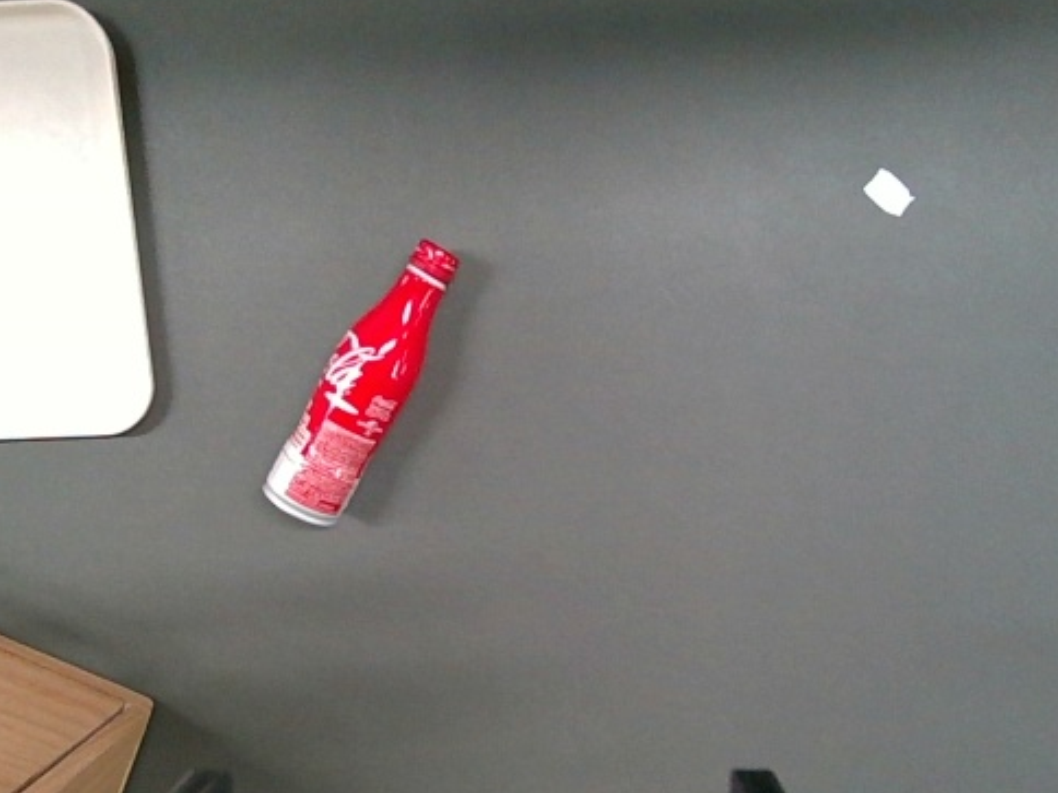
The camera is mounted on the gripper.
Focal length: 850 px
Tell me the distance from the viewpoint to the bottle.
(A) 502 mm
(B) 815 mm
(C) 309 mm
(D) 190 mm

A

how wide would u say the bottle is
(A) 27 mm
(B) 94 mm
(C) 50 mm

C

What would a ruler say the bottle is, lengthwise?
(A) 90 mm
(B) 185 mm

B

